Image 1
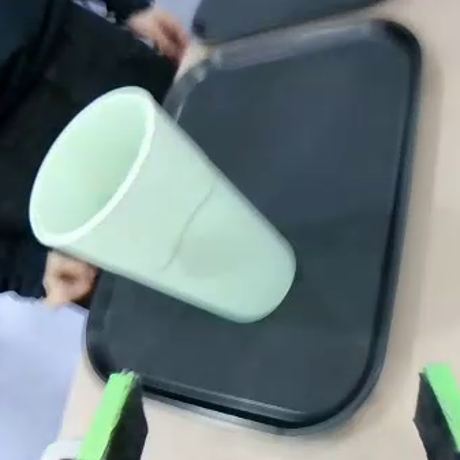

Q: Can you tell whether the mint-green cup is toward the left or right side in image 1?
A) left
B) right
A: A
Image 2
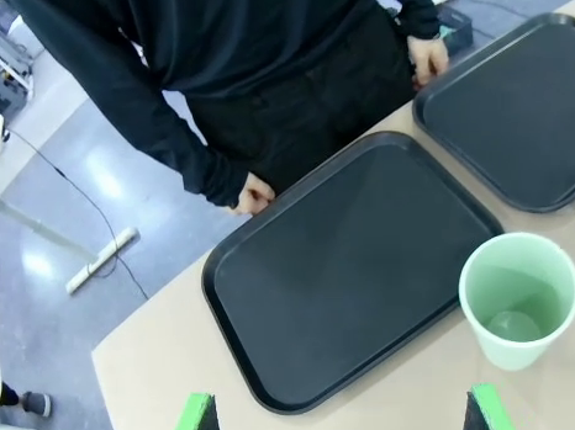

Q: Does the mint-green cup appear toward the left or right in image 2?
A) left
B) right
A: B
